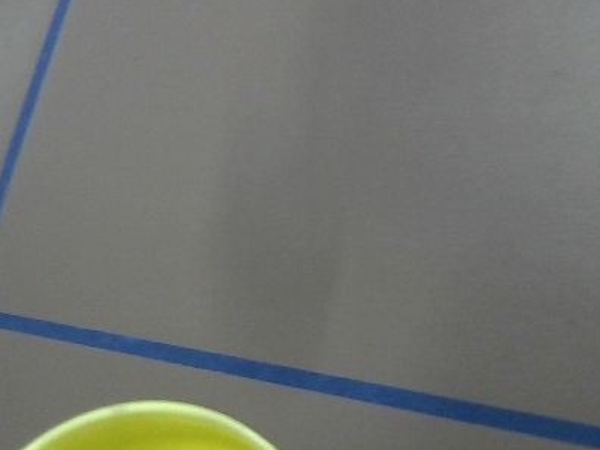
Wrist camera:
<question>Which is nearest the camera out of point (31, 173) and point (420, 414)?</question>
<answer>Point (420, 414) is closer.</answer>
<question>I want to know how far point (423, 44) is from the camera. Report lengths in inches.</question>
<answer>The camera is 16.9 inches from point (423, 44).</answer>
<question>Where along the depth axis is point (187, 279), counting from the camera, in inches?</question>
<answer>16.4 inches or so.</answer>
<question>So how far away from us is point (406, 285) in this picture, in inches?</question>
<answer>Estimated at 15.2 inches.</answer>
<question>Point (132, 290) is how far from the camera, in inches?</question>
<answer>Approximately 16.6 inches.</answer>
